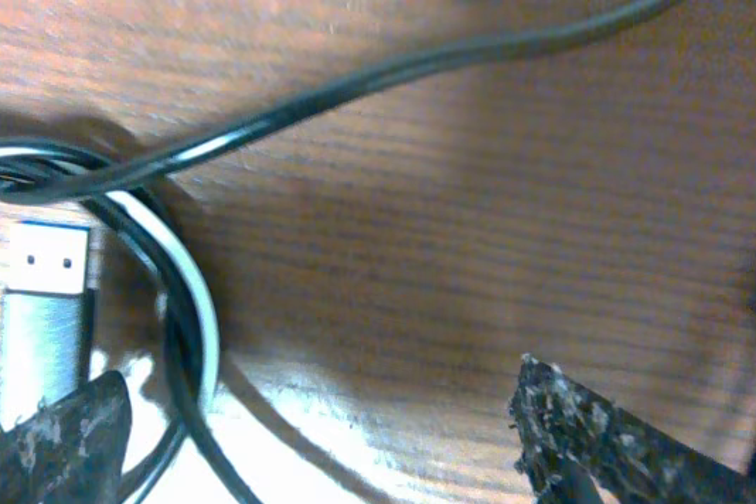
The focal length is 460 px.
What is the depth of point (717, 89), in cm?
9.7
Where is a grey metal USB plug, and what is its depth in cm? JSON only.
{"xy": [47, 302], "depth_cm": 10.4}
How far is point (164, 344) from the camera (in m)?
0.105
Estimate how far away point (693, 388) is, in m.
0.103
